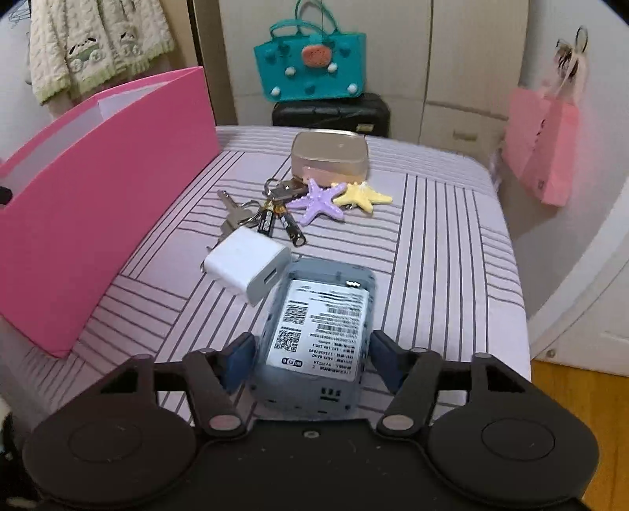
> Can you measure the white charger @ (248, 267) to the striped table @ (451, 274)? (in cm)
14.0 centimeters
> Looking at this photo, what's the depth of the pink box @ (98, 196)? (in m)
0.168 meters
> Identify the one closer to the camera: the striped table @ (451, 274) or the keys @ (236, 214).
The striped table
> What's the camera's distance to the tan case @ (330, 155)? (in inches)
9.5 inches
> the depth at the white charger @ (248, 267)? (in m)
0.173 meters
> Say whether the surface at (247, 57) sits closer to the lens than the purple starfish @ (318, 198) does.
No
